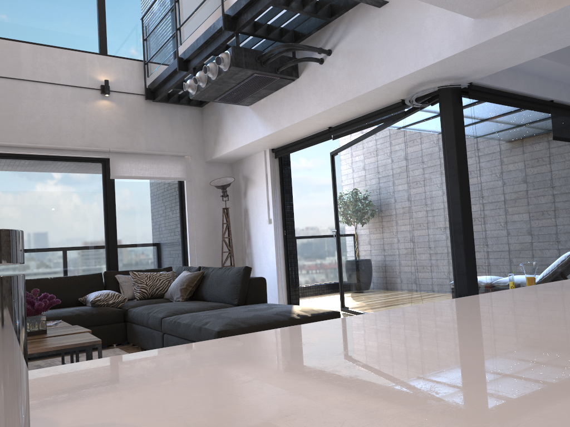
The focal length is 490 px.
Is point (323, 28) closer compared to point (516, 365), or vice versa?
point (516, 365)

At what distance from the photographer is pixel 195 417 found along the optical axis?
0.34 meters

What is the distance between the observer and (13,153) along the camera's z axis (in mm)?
5411

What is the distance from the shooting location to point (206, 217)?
6.57 meters

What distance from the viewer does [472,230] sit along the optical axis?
155 inches

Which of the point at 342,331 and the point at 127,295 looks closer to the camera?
the point at 342,331

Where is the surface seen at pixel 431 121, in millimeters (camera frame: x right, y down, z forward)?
(1263, -859, 4250)

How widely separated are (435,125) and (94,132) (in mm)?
3920

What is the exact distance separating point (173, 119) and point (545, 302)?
20.1 ft

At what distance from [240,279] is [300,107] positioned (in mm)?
1765

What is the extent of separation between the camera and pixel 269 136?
17.6 feet

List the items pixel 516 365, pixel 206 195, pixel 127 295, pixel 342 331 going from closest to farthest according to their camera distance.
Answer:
1. pixel 516 365
2. pixel 342 331
3. pixel 127 295
4. pixel 206 195

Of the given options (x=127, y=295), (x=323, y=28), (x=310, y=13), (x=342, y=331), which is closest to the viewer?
(x=342, y=331)

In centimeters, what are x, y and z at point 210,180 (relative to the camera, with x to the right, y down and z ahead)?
(-101, -54, 664)

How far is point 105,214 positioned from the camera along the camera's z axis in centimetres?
591

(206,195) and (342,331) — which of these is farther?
(206,195)

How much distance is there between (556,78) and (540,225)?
137cm

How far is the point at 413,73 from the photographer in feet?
12.0

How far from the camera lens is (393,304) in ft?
16.5

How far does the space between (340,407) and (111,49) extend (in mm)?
6578

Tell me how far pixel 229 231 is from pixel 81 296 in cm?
206

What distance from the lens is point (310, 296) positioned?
8.61 m

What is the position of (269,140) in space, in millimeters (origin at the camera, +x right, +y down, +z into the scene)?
(-179, -907, 5580)
